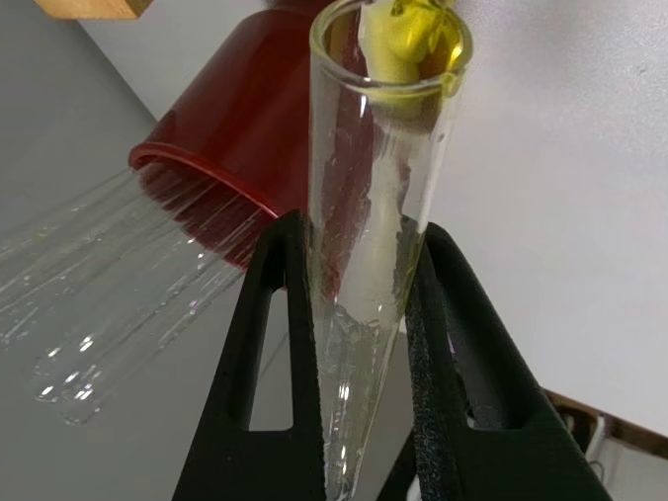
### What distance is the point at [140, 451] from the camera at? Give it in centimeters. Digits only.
49.8

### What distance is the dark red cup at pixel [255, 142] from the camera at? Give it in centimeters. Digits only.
18.9

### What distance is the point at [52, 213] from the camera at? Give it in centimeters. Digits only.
38.8

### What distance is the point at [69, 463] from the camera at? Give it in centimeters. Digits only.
44.5

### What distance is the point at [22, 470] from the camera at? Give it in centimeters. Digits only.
41.5

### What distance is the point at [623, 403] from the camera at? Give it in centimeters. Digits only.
41.0

